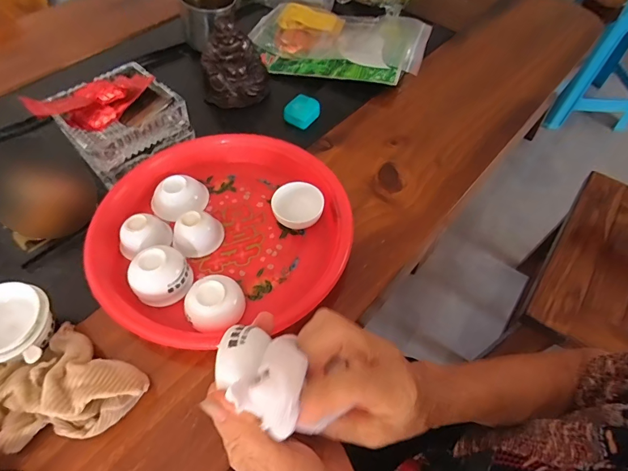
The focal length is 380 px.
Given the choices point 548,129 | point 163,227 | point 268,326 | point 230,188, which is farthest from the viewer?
point 548,129

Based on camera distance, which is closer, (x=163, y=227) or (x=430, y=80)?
(x=163, y=227)

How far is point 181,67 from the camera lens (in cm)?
64.4

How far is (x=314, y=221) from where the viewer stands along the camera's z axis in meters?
0.395

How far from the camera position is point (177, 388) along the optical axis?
0.321 metres

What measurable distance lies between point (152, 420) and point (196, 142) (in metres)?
0.293

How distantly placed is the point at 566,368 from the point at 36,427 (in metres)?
0.428

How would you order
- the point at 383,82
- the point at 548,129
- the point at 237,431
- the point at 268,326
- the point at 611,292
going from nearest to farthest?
the point at 237,431, the point at 268,326, the point at 383,82, the point at 611,292, the point at 548,129

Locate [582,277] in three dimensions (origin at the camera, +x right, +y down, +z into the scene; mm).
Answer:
(537, 84, 766)

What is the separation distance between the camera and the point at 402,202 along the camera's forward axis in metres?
0.438

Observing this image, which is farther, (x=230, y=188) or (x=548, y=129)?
(x=548, y=129)

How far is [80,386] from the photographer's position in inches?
11.10

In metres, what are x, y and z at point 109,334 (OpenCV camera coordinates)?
(-0.187, 0.091, 0.350)

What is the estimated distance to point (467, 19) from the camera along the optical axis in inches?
29.18

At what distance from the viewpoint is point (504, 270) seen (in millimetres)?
1205

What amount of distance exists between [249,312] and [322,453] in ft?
0.473

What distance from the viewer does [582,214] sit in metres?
0.868

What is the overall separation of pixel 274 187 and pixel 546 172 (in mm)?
1656

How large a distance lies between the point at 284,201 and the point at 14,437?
0.940ft

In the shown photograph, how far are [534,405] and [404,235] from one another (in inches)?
7.48

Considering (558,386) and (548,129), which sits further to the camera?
(548,129)

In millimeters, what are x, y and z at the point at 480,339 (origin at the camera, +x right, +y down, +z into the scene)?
(492, 307, 1129)

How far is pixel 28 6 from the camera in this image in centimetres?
126.2
